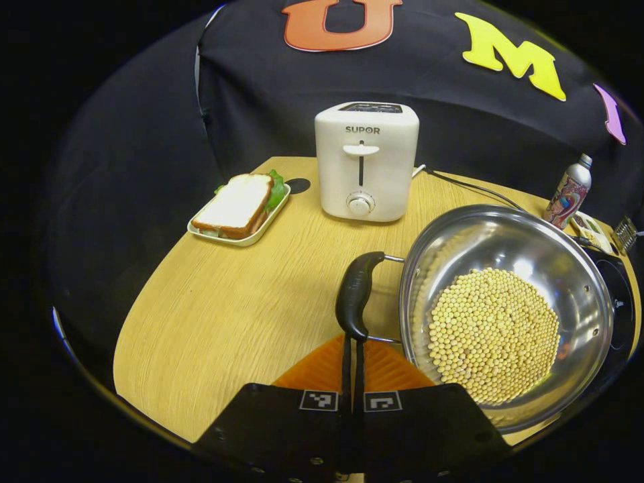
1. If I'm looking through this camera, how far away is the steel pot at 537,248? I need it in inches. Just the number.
6.3
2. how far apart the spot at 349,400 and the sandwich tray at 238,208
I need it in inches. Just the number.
10.5
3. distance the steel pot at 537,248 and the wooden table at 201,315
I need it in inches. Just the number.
15.8
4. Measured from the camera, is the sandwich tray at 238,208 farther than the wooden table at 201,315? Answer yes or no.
yes
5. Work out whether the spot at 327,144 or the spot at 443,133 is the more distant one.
spot at 443,133
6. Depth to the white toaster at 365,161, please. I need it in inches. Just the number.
8.2
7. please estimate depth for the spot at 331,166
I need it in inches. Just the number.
8.9
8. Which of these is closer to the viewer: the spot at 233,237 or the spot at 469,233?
spot at 469,233
